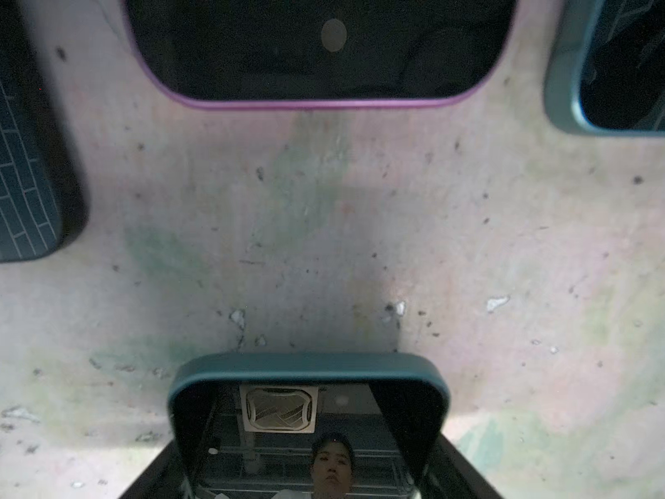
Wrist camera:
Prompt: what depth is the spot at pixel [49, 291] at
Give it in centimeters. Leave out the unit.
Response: 6.5

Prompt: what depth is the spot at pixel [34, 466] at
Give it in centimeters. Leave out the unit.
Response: 8.0

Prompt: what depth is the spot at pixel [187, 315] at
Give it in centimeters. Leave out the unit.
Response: 7.4

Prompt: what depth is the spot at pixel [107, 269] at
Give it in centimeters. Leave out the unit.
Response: 6.6

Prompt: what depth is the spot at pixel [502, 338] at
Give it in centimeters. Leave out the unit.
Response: 9.6

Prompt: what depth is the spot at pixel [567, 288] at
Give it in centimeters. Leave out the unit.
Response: 9.3

